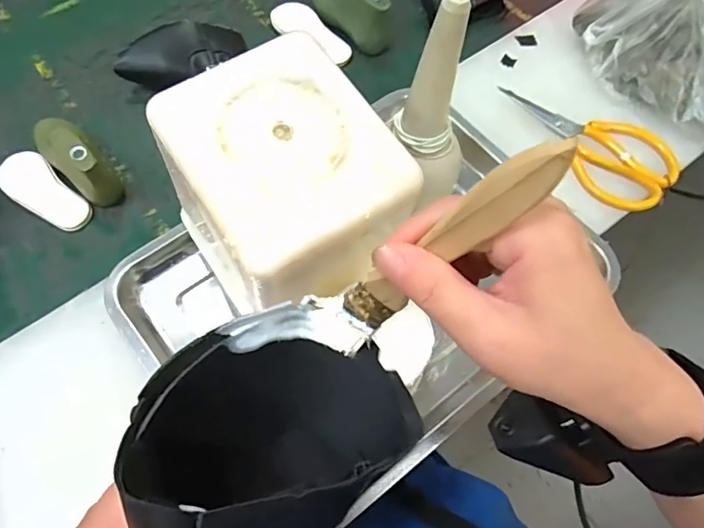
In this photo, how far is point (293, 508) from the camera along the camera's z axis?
17.6 centimetres

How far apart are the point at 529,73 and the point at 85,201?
1.690 feet

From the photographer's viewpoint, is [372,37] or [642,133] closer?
[642,133]

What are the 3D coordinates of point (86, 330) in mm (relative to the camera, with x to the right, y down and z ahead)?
(-240, 60, 434)

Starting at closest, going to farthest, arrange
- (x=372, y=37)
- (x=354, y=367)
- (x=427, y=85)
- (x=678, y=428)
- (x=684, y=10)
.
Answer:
(x=678, y=428)
(x=354, y=367)
(x=427, y=85)
(x=684, y=10)
(x=372, y=37)

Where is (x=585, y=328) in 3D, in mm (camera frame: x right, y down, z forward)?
(84, 24, 186)

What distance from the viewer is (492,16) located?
68.1 centimetres

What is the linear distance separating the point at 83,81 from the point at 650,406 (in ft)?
2.21

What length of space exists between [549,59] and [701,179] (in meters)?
1.25

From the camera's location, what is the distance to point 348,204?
30.5 cm

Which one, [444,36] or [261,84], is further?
[444,36]

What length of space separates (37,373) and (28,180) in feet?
0.78

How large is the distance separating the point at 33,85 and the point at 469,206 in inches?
25.40

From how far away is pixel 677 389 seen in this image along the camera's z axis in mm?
208

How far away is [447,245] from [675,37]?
516 mm

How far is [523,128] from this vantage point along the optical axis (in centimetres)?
55.6

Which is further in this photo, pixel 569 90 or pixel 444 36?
pixel 569 90

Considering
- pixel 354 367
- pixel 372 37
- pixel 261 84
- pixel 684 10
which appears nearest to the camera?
pixel 354 367

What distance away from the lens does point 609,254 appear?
469 mm

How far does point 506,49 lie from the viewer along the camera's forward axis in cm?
60.4

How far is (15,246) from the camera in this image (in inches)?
20.21

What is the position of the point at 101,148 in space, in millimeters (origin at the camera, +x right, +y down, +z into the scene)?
(-294, -135, 576)

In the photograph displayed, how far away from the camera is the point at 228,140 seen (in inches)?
12.31
